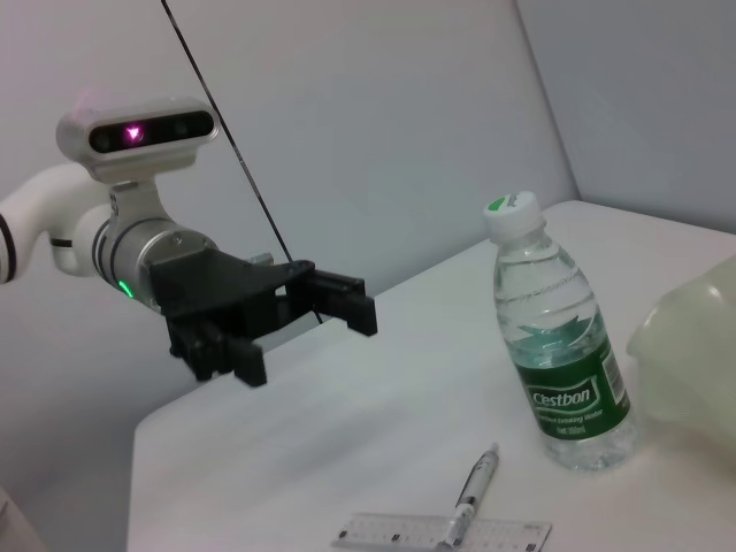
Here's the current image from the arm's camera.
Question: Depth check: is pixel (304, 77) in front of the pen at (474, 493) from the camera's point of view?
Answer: No

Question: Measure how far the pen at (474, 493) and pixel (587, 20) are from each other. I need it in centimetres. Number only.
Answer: 50.1

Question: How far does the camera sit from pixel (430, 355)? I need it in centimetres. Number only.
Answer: 65.9

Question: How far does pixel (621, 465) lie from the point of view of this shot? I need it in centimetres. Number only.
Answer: 43.3

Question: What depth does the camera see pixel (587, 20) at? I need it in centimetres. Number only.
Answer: 71.1

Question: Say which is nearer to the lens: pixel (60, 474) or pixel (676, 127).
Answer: pixel (676, 127)

